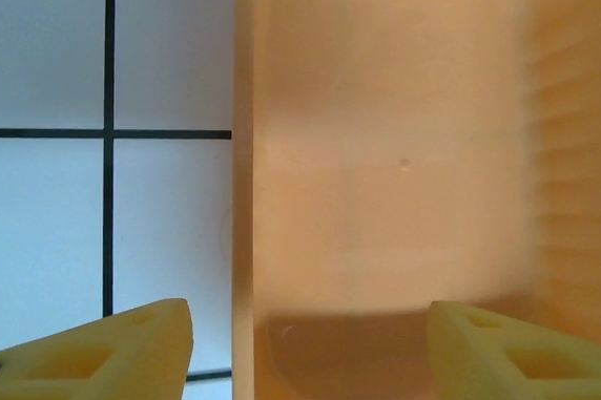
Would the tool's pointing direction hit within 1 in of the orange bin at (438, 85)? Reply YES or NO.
NO.
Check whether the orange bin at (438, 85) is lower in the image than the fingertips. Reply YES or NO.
NO.
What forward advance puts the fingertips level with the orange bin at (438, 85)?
Estimated 5.1 in.
